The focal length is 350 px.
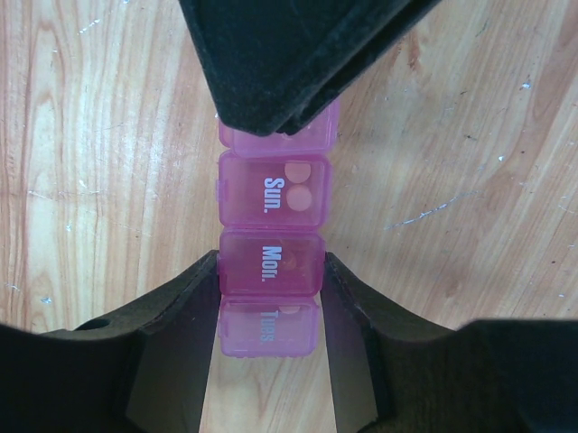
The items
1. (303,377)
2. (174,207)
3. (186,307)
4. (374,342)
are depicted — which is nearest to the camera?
(374,342)

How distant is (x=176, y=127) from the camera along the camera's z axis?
13.7cm

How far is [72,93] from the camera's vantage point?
131 mm

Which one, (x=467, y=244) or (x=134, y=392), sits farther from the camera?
(x=467, y=244)

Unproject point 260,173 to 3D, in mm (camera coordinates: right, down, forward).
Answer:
(-9, -14, 121)

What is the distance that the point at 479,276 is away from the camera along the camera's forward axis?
16.6cm

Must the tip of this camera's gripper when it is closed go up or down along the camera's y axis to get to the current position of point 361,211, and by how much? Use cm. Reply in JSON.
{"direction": "up", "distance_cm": 2.1}

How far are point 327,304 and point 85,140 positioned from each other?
112 mm

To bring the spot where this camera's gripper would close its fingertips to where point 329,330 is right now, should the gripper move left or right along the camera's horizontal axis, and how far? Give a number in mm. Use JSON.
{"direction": "right", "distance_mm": 21}

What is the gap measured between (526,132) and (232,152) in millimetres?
122

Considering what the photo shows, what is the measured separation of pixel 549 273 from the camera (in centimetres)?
16.8

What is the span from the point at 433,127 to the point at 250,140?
3.03 inches

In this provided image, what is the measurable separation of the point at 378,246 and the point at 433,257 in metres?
0.027

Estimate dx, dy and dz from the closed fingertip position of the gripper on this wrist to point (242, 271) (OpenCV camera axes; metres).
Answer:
(-0.010, 0.002, -0.018)

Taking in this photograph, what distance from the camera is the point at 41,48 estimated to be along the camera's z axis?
0.125m

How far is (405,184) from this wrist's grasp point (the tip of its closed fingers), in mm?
65

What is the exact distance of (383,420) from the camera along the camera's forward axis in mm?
64

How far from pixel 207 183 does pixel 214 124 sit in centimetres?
2.4

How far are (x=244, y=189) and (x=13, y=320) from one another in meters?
0.130

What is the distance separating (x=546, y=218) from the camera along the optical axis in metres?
0.158

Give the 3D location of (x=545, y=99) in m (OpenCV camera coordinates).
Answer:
(0.105, -0.047, 0.141)

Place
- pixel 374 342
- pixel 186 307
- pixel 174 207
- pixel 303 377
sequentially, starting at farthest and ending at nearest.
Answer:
pixel 303 377 > pixel 174 207 > pixel 186 307 > pixel 374 342

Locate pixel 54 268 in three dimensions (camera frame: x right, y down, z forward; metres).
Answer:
(-0.101, 0.024, 0.152)

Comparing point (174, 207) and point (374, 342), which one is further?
point (174, 207)

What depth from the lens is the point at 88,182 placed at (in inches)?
5.56

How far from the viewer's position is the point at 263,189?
122mm
